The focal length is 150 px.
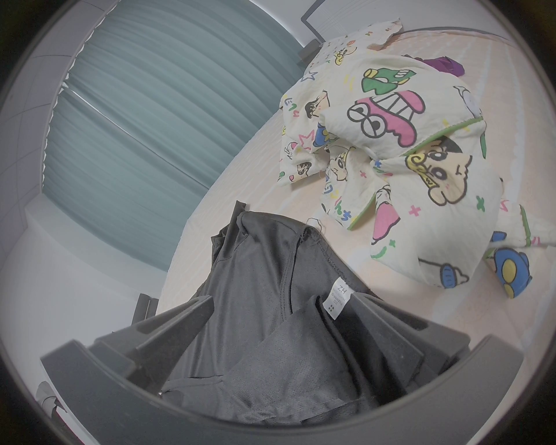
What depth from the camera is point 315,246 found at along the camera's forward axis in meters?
0.161

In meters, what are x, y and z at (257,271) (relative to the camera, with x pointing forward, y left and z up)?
(0.204, 0.028, -0.067)

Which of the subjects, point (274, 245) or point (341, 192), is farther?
point (274, 245)

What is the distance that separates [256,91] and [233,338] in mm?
1616

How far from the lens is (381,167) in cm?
8.6

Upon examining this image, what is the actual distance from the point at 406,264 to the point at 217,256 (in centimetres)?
32.3

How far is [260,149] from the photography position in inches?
22.55

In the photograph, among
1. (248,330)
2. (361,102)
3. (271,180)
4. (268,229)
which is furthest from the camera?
(271,180)

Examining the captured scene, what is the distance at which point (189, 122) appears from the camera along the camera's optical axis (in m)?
1.054

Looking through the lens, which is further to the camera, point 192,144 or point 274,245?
point 192,144

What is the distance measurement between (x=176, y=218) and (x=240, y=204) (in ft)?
5.328

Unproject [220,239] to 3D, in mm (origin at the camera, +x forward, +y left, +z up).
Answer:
(317, 126, -37)

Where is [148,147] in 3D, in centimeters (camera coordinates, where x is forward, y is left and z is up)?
(103.7, 121.9, 70.9)

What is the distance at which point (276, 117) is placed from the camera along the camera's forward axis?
31.39 inches

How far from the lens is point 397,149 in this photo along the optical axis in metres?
0.071

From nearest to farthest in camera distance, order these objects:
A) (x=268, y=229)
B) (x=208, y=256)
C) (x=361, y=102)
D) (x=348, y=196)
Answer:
(x=361, y=102)
(x=348, y=196)
(x=268, y=229)
(x=208, y=256)

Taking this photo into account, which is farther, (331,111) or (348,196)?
(348,196)

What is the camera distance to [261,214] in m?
0.243

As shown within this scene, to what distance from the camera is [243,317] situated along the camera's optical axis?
17.6 cm

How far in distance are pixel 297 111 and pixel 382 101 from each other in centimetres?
11.3

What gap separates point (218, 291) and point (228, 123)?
1406 millimetres

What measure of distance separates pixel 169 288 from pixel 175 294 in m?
0.200

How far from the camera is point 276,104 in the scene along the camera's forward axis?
1178 mm
